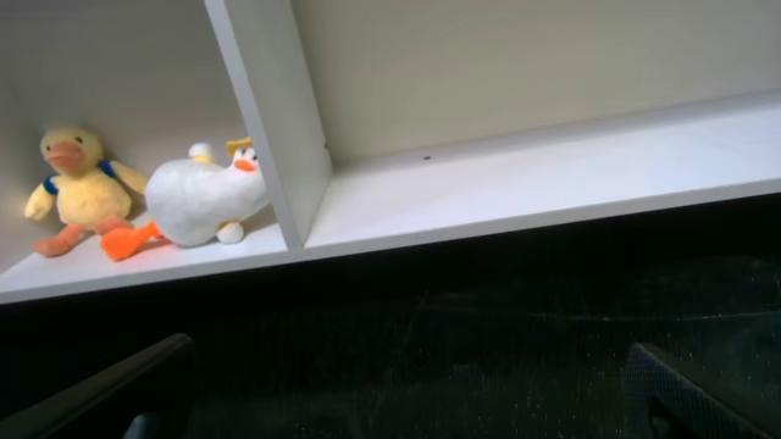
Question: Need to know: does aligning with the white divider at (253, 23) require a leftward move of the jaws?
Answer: Yes

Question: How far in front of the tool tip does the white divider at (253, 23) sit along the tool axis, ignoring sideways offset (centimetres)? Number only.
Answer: 24

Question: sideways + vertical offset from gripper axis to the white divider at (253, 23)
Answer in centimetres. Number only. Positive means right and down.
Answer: (-10, -7)

